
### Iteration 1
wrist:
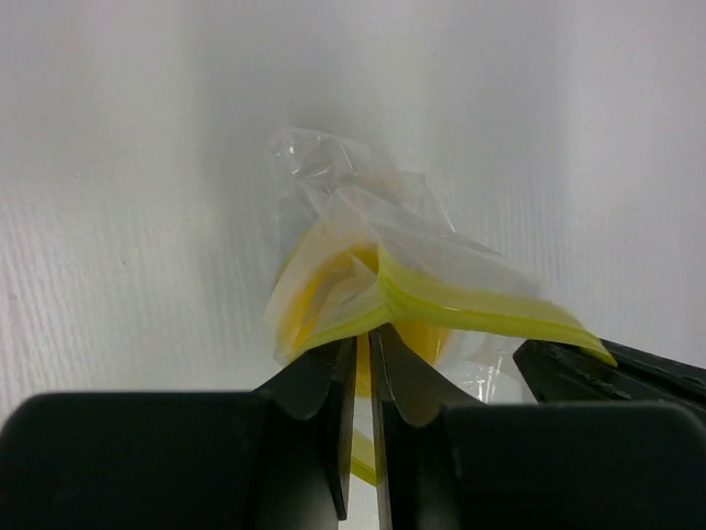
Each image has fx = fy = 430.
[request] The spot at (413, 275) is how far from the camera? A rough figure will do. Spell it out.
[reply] Twelve centimetres.
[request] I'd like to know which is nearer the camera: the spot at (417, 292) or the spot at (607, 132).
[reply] The spot at (417, 292).
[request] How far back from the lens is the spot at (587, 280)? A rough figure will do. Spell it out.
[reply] Twenty-four centimetres.

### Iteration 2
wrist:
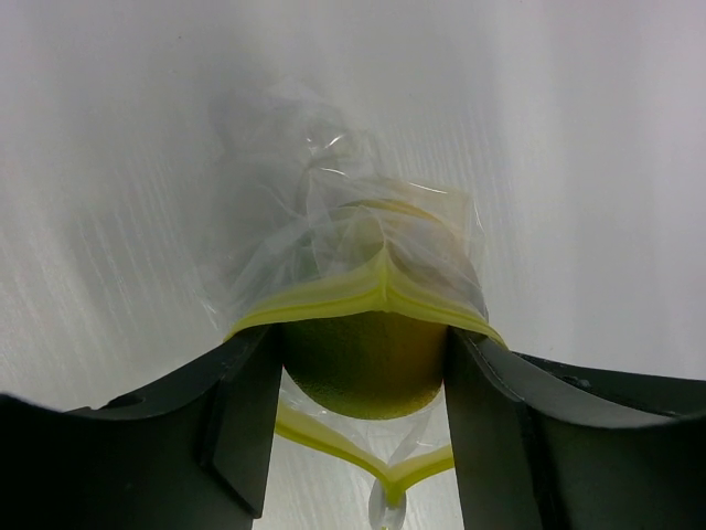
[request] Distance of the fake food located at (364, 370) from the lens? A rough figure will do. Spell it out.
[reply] Twelve centimetres.

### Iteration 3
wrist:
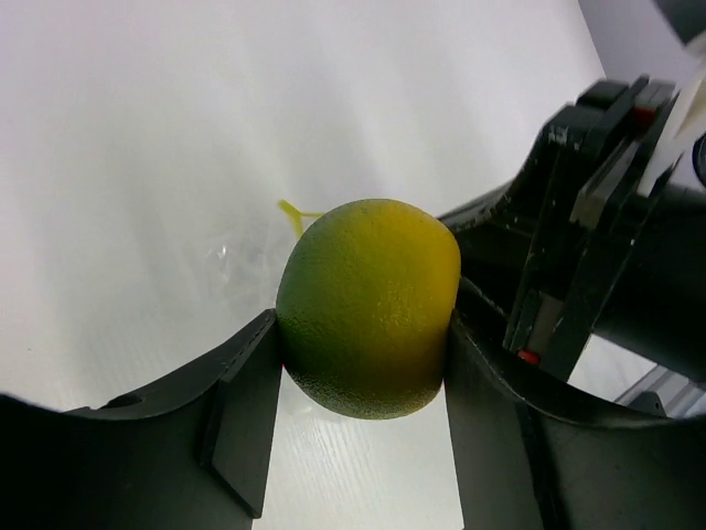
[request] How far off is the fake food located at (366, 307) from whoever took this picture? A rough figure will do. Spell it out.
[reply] Twelve centimetres.
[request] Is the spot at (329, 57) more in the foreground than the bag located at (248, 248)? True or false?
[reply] False.
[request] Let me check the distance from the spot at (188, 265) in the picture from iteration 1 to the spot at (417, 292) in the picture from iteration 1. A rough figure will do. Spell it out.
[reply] Eleven centimetres.
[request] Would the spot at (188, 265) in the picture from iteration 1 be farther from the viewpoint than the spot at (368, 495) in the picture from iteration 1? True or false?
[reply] False.
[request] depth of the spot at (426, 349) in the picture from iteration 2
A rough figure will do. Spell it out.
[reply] Twelve centimetres.
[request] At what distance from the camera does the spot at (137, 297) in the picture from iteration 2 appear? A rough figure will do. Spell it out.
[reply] Fifteen centimetres.
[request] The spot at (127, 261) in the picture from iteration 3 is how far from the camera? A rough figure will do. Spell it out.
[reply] Twenty-five centimetres.
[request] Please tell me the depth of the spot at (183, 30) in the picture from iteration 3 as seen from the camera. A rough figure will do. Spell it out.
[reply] Thirty centimetres.
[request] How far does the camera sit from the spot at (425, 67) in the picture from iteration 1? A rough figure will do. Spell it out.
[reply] Twenty centimetres.
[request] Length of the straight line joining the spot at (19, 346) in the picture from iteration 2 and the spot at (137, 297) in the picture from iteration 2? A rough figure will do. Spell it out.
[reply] Four centimetres.
